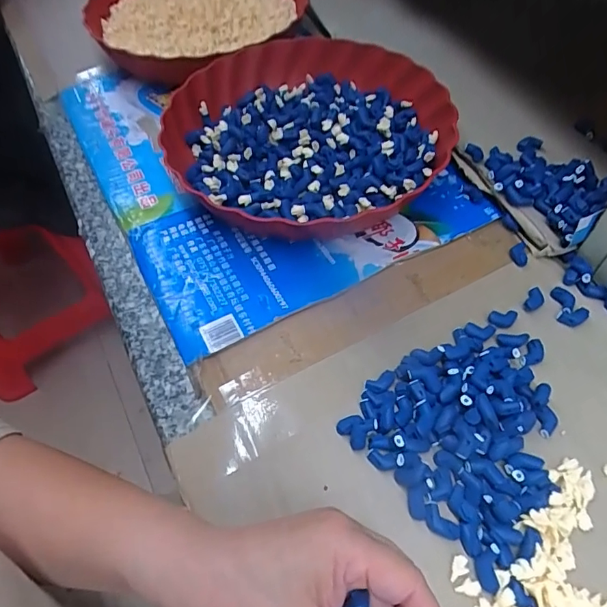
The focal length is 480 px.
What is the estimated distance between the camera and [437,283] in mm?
367

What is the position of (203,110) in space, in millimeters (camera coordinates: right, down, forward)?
(-95, -182, 454)

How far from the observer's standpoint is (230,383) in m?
0.323

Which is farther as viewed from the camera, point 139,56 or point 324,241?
point 139,56

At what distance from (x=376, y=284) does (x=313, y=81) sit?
0.832 ft

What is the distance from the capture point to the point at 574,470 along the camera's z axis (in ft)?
0.927

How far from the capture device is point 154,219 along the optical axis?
415mm

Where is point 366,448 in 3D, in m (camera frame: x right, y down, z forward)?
(0.039, 0.089, 0.293)

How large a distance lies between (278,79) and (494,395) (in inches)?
15.11

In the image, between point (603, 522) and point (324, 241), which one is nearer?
point (603, 522)

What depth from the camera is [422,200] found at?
41.4 cm

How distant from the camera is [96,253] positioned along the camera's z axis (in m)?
0.412

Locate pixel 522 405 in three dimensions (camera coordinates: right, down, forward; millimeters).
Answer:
(130, 60, 285)

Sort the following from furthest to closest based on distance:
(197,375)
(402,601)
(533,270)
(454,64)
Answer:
1. (454,64)
2. (533,270)
3. (197,375)
4. (402,601)

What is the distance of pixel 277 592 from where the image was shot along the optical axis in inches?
7.99

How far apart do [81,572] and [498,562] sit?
0.212 m

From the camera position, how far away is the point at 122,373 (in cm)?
115.0

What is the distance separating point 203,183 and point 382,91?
213 millimetres

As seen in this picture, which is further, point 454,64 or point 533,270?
point 454,64

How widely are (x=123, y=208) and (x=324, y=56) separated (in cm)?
25.2

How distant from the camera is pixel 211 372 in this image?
1.080 ft

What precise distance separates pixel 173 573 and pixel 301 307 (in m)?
0.192

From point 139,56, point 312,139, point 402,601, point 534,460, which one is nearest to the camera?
point 402,601
